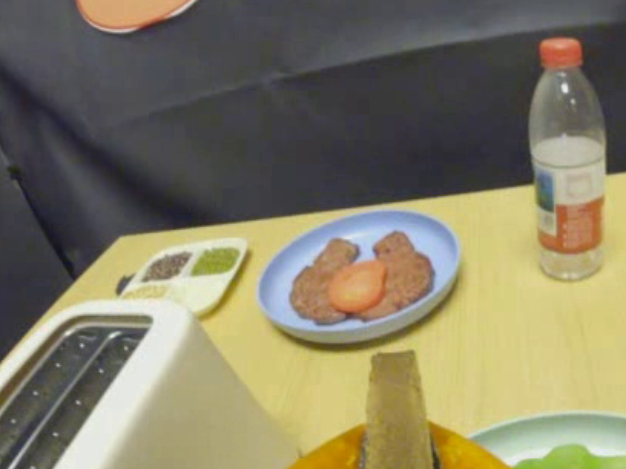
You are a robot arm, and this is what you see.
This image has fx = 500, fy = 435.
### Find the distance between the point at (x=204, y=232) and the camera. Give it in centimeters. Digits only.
74.4

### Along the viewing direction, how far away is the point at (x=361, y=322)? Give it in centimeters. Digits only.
43.6

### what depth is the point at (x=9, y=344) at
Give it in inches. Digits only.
30.5

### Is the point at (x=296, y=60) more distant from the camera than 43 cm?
yes

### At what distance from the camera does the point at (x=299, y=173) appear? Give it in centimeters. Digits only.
79.3

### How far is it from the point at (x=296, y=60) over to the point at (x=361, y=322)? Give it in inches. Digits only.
18.7

